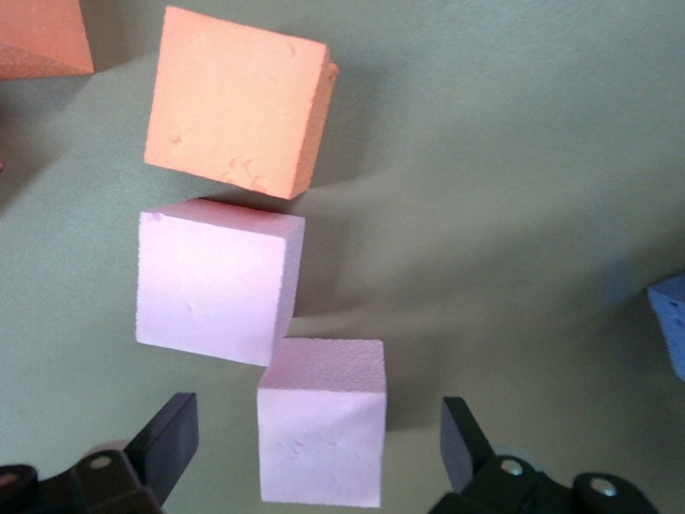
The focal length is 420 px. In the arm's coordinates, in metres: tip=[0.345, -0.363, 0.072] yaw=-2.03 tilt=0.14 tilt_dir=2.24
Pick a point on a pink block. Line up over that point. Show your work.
Pink block: at (322, 398)
Where the gripper would land: (327, 380)
Error right in the picture ≈ -0.001 m
Error up in the picture ≈ -0.004 m
Picture right, in the arm's axes = (cos(yaw), sin(yaw)) = (cos(-2.03), sin(-2.03)) = (-0.443, -0.896)
Picture up, in the arm's axes = (-sin(yaw), cos(yaw)) = (0.896, -0.443)
Move = error right × picture right + error up × picture up = -0.001 × (-0.443, -0.896) + (-0.004) × (0.896, -0.443) = (-0.003, 0.003) m
Target = tip + move = (0.345, -0.363) + (-0.003, 0.003) = (0.342, -0.360) m
Length of the move = √((-0.003)² + 0.003²) = 0.004 m
Lined up already (within 0.02 m)? 0.004 < 0.02, so yes
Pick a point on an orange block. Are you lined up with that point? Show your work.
Orange block: at (243, 91)
Where the gripper would land: (327, 380)
Error right in the picture ≈ -0.027 m
Error up in the picture ≈ 0.127 m
Picture right, in the arm's axes = (cos(yaw), sin(yaw)) = (cos(-2.03), sin(-2.03)) = (-0.443, -0.896)
Picture up, in the arm's axes = (-sin(yaw), cos(yaw)) = (0.896, -0.443)
Move = error right × picture right + error up × picture up = -0.027 × (-0.443, -0.896) + 0.127 × (0.896, -0.443) = (0.126, -0.032) m
Target = tip + move = (0.345, -0.363) + (0.126, -0.032) = (0.471, -0.395) m
Length of the move = √(0.126² + (-0.032)²) = 0.130 m
Lined up (within 0.02 m)? 0.130 ≥ 0.02, so no
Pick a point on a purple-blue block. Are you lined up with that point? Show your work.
Purple-blue block: at (667, 295)
Where the gripper would land: (327, 380)
Error right in the picture ≈ 0.175 m
Error up in the picture ≈ 0.030 m
Picture right, in the arm's axes = (cos(yaw), sin(yaw)) = (cos(-2.03), sin(-2.03)) = (-0.443, -0.896)
Picture up, in the arm's axes = (-sin(yaw), cos(yaw)) = (0.896, -0.443)
Move = error right × picture right + error up × picture up = 0.175 × (-0.443, -0.896) + 0.030 × (0.896, -0.443) = (-0.051, -0.170) m
Target = tip + move = (0.345, -0.363) + (-0.051, -0.170) = (0.294, -0.533) m
Length of the move = √((-0.051)² + (-0.170)²) = 0.177 m
Lined up (within 0.02 m)? 0.177 ≥ 0.02, so no
